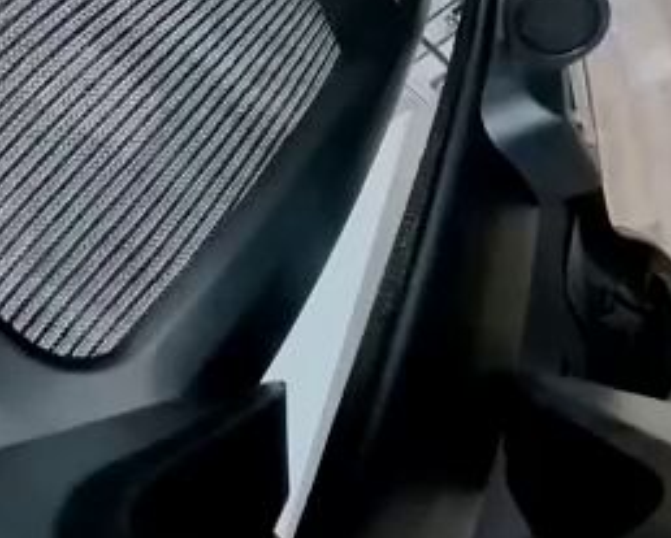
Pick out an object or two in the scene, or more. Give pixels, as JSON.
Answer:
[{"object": "mesh", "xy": [45, 22]}]

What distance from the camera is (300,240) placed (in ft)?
0.409

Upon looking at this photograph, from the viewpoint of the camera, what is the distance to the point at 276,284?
0.401 ft

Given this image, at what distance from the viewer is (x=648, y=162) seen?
2.774 ft

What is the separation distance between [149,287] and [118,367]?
0.083 ft

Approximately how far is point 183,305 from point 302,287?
36 millimetres

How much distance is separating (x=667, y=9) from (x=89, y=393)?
1.773 meters

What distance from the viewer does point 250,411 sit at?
0.101 metres

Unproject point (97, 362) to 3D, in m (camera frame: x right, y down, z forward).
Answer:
(-0.069, 0.029, 0.111)

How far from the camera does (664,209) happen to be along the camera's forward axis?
771mm

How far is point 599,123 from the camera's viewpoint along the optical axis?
1032 millimetres

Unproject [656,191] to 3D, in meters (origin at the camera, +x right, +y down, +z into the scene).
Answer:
(0.835, -0.174, 0.804)

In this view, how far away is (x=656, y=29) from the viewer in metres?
0.928

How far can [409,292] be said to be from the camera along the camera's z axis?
0.340 ft
